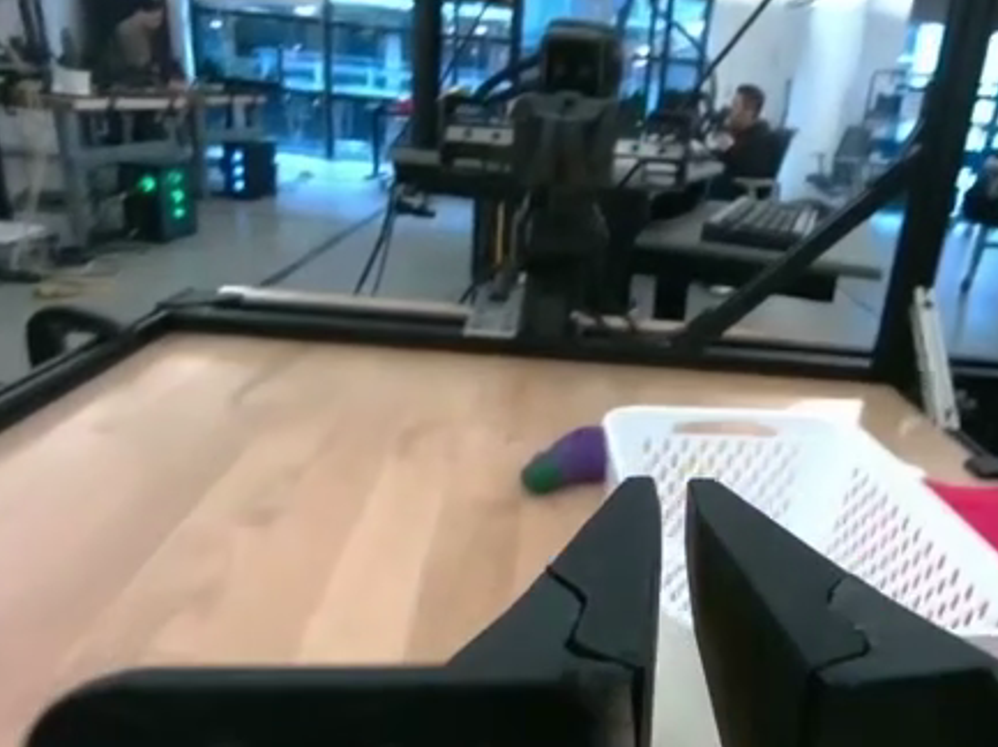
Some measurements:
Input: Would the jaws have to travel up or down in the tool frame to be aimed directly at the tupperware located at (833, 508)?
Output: Go down.
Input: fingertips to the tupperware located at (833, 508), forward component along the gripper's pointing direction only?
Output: About 291 millimetres.
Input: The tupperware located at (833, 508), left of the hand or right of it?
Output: Right, I think.
